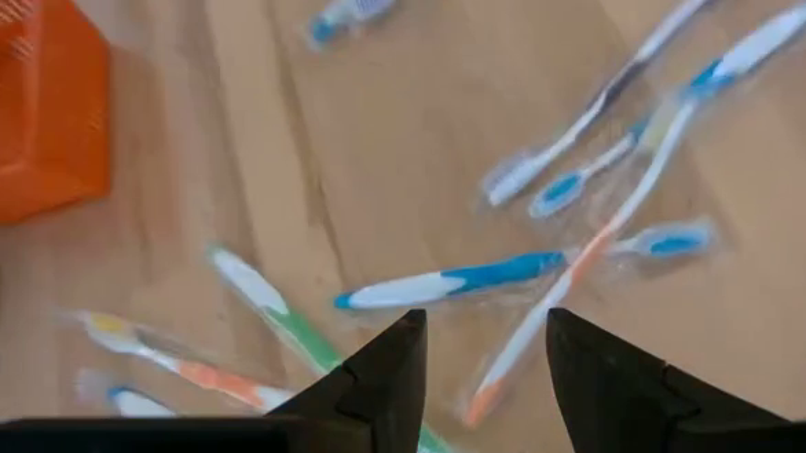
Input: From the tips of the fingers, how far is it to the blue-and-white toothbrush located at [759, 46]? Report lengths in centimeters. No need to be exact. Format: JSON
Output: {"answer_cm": 22}
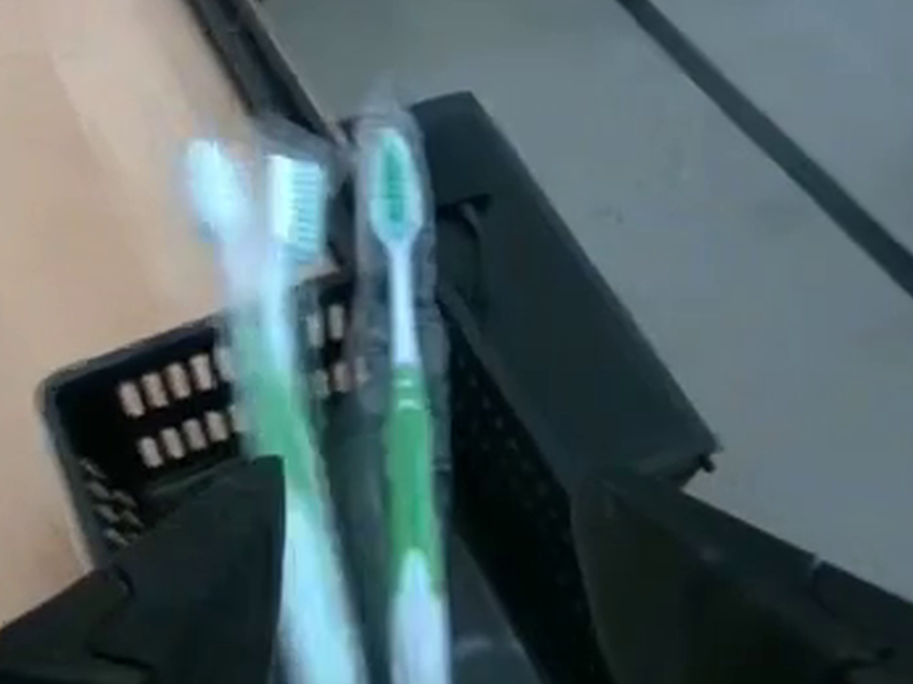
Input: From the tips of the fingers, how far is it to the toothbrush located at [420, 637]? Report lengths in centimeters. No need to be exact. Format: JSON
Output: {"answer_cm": 11}
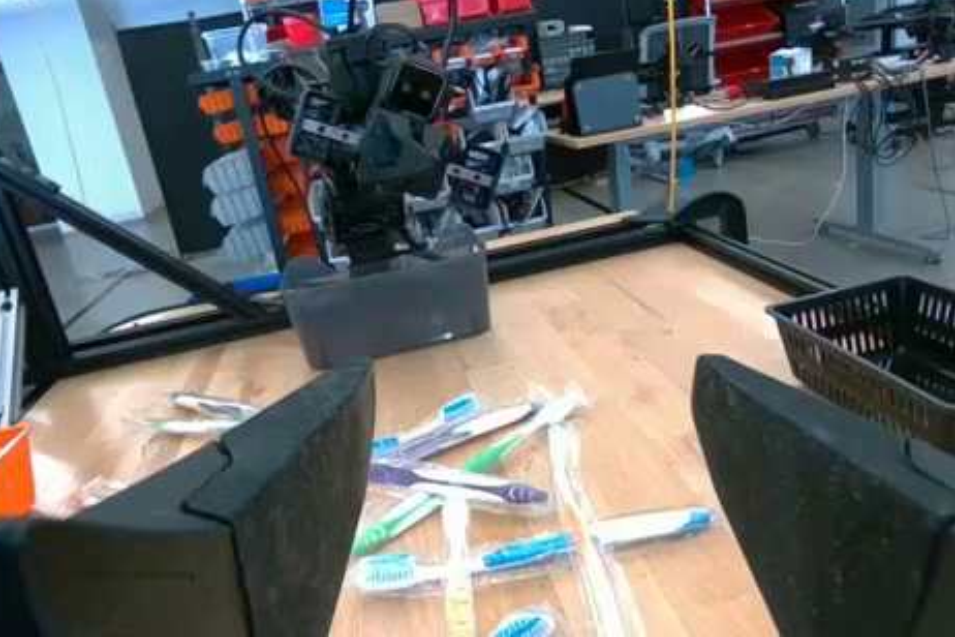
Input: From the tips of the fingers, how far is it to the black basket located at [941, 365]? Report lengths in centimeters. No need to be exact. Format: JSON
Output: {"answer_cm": 44}
